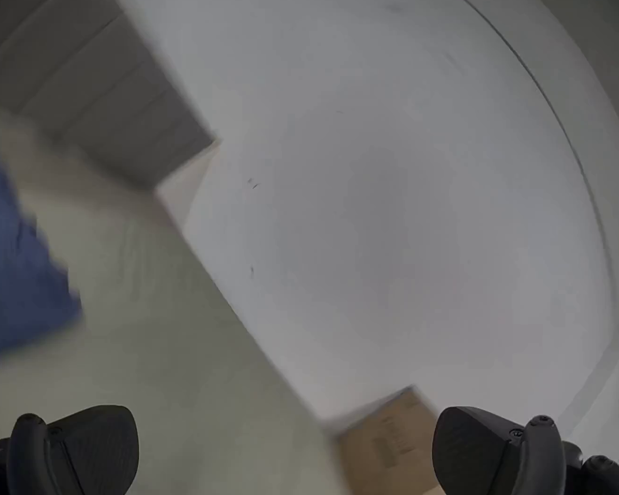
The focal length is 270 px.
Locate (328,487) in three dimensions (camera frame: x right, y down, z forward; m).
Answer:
(0.079, 0.738, 0.601)

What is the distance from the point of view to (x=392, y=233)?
1.191 meters

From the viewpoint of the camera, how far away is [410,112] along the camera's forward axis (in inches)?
47.74

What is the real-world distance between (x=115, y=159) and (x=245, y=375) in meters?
0.824

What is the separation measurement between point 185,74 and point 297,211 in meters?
0.968

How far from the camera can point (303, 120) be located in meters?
1.173

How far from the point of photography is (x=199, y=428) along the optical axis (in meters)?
0.391

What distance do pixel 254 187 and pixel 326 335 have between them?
738 millimetres

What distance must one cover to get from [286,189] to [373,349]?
83.9cm

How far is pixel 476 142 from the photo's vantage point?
4.069 ft

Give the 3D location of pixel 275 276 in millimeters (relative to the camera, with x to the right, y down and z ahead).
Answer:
(-146, 125, 1150)

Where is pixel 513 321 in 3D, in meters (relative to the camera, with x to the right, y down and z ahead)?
(1.203, 0.388, 1.230)

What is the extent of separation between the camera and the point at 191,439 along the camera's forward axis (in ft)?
1.156

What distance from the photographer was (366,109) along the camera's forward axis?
119.6 cm

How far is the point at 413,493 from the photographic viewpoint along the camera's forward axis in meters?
0.586

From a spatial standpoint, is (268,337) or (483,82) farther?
(483,82)

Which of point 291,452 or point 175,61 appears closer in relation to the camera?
point 291,452

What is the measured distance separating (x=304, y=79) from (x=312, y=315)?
1.144 m

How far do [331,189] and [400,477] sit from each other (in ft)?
3.946

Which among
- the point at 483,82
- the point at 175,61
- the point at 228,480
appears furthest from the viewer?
the point at 483,82

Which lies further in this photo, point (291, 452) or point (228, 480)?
point (291, 452)

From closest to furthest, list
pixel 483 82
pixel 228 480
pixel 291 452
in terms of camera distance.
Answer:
1. pixel 228 480
2. pixel 291 452
3. pixel 483 82

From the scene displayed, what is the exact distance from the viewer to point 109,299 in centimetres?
40.6
